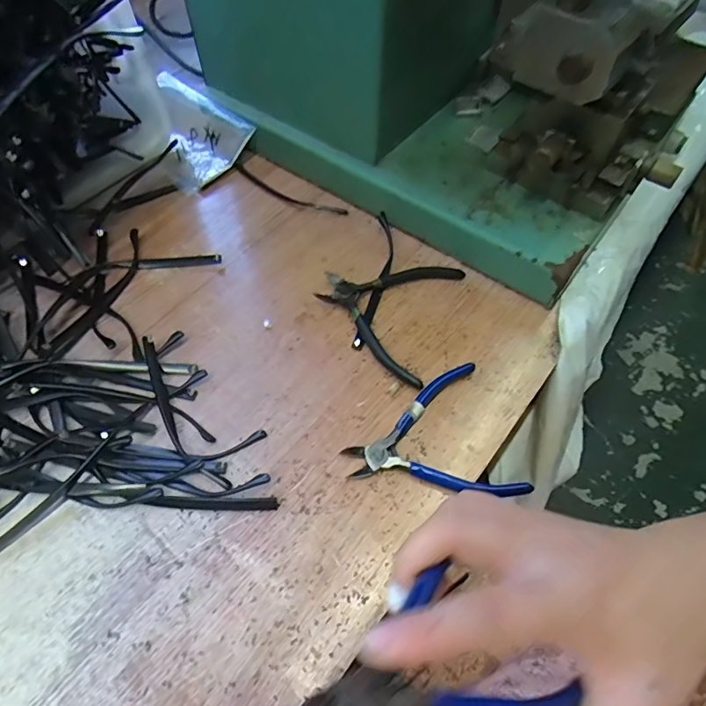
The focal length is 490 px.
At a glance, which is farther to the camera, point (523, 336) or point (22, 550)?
point (523, 336)

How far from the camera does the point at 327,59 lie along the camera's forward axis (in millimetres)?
400

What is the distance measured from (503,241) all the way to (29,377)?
0.38 meters

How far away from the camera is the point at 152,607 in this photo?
0.30m

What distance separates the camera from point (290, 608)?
0.977 ft

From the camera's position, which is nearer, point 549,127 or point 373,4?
point 373,4

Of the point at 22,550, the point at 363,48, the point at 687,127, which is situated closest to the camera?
the point at 22,550

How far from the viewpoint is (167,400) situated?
36.5 cm

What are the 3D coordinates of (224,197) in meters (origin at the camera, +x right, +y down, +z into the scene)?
(-0.129, -0.157, 0.496)

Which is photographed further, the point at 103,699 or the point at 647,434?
the point at 647,434

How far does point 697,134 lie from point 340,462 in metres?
0.57

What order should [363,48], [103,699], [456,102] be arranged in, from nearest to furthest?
[103,699] < [363,48] < [456,102]

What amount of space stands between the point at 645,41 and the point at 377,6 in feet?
0.59

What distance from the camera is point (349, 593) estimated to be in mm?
304

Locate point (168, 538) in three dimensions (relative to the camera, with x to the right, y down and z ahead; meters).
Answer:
(-0.119, 0.120, 0.318)

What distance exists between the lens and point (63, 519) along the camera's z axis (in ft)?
1.06

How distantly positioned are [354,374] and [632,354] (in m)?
1.19

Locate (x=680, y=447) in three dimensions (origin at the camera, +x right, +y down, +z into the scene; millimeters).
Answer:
(776, 224, 1170)

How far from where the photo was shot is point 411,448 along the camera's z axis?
1.163 feet

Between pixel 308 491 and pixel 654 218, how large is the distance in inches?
16.88

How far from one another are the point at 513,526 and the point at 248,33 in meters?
0.44

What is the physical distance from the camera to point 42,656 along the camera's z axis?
0.28 metres

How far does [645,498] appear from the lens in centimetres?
111.9
